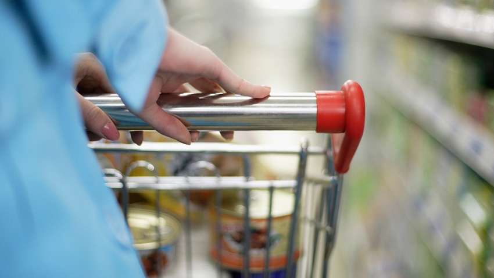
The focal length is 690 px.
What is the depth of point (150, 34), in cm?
44.0
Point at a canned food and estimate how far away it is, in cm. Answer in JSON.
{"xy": [257, 229], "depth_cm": 79.0}
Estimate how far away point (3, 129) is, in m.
0.400
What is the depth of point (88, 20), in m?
0.413
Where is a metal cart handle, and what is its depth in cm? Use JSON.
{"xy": [260, 115], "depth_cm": 57.4}
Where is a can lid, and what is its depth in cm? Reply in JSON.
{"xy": [258, 203], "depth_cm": 90.3}
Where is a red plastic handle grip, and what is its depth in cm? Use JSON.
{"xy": [342, 121], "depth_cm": 56.4}
